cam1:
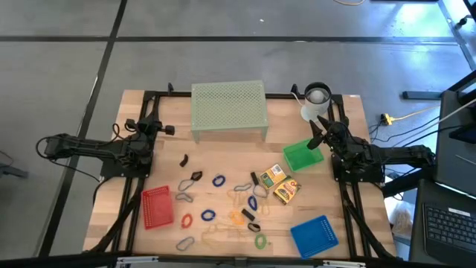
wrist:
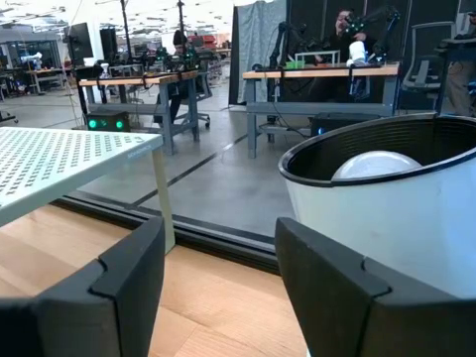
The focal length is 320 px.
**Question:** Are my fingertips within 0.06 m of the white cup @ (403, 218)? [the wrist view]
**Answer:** No

